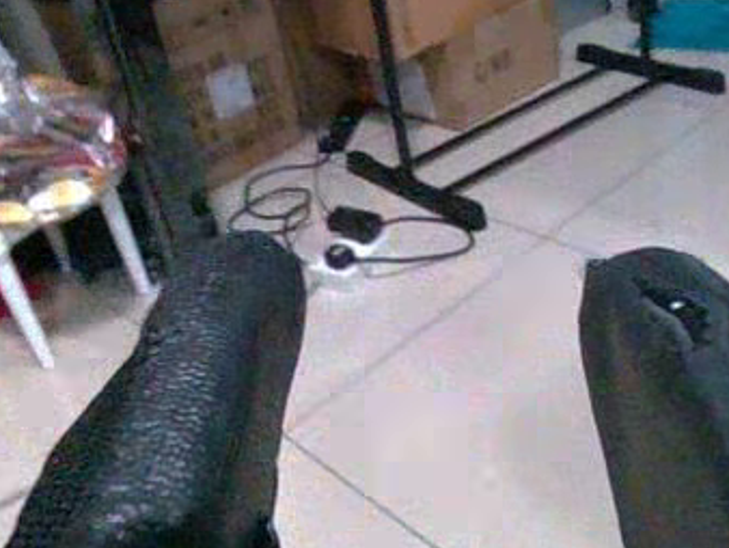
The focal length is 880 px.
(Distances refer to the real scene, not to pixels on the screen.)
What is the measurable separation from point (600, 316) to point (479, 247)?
4.265 ft

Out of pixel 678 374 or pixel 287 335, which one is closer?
pixel 678 374

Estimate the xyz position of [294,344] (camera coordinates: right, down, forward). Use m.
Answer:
(-0.008, 0.008, 0.107)

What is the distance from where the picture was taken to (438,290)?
4.330 ft

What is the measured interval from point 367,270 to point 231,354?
51.99 inches

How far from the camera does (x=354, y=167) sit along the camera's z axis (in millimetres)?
1638

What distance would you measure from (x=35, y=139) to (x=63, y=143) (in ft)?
0.13

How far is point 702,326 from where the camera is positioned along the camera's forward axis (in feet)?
0.25

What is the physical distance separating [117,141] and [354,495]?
1.999ft

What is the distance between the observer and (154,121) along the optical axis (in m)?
1.27

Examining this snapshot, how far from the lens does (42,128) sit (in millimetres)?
1194

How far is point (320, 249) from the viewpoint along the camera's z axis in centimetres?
145.7

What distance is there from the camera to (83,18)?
1.21 m

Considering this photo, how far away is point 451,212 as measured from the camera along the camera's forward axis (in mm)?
1447

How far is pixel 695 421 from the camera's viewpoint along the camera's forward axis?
0.07m

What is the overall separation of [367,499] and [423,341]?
26.9cm

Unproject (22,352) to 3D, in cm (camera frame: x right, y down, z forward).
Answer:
(-52.6, 12.0, 137.6)

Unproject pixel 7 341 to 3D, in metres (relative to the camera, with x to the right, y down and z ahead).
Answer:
(-0.561, 0.106, 1.405)

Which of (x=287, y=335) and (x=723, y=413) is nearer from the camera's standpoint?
(x=723, y=413)
